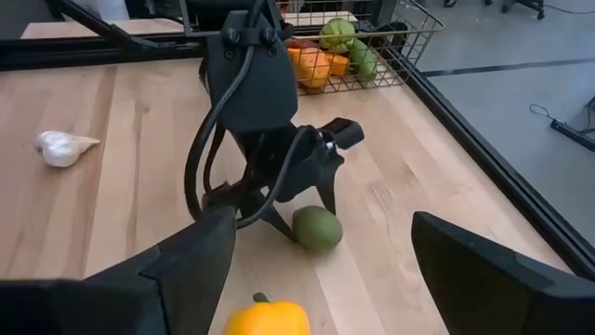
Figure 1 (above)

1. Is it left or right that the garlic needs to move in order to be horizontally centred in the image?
right
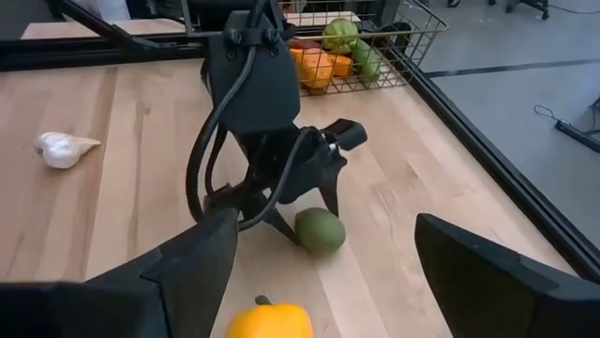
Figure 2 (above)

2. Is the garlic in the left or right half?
left
